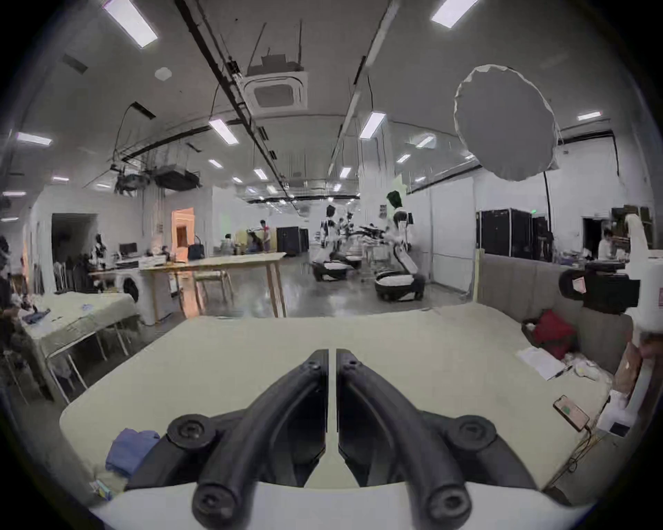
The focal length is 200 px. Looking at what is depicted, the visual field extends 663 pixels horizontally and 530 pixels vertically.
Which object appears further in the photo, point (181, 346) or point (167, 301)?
point (167, 301)

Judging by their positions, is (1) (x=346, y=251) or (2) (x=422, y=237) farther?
(1) (x=346, y=251)

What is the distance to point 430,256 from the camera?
3363 millimetres

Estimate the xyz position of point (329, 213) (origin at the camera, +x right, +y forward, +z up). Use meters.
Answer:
(-0.039, 3.975, 1.087)

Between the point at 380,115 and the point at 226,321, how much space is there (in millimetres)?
4308

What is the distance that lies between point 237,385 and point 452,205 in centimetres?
337.4

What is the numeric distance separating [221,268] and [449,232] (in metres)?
3.238

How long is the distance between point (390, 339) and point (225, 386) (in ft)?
2.335

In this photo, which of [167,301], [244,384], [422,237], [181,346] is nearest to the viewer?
[244,384]

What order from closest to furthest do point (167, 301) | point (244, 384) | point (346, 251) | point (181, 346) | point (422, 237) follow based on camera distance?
point (244, 384) → point (181, 346) → point (167, 301) → point (422, 237) → point (346, 251)

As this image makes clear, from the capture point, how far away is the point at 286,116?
513.8 centimetres

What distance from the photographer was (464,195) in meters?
2.368

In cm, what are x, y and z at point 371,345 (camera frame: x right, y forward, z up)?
(17.3, 79.7, -34.8)

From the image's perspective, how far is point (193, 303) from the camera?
9.106 ft

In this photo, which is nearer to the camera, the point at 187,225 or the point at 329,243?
the point at 329,243

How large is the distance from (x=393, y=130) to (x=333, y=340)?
300.53 inches

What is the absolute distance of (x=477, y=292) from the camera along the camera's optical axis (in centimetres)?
113.3

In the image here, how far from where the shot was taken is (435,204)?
10.036ft

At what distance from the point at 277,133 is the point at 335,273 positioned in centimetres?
595.3

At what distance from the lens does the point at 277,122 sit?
5.431m

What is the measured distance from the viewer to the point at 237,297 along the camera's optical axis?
3.144m

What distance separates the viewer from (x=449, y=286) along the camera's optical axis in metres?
2.898

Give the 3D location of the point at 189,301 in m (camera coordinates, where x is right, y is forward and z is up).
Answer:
(-2.480, 2.818, -0.629)
